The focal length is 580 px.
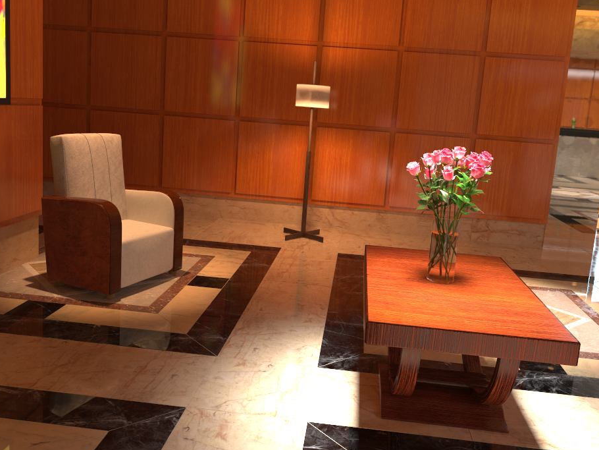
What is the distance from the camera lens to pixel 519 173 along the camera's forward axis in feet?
19.0

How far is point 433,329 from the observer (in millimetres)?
2024

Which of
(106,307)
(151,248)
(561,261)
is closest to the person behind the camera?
(106,307)

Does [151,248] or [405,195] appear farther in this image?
[405,195]

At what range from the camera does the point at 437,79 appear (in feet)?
18.7

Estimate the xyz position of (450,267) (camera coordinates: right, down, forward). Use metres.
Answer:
(0.66, 0.18, 2.53)

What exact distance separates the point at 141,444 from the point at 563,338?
1.54m

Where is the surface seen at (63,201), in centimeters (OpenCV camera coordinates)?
(-145, -14, 361)

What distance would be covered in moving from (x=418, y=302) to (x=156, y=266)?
2170 millimetres

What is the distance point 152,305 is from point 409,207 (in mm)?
3202

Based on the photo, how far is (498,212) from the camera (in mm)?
5878

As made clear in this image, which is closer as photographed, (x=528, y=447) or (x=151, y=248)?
(x=528, y=447)

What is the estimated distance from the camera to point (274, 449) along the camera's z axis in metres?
2.20

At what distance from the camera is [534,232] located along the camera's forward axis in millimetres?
5924

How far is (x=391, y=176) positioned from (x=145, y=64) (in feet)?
9.14

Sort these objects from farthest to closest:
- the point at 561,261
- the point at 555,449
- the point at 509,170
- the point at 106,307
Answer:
the point at 509,170
the point at 561,261
the point at 106,307
the point at 555,449

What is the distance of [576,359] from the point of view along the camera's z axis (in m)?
1.99

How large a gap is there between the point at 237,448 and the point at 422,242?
390 cm

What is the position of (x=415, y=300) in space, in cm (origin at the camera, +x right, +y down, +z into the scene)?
(46, 29, 231)

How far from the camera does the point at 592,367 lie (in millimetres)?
3108

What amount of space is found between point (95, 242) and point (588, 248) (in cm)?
477

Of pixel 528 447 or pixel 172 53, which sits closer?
pixel 528 447

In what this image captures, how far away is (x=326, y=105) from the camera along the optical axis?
16.7 ft
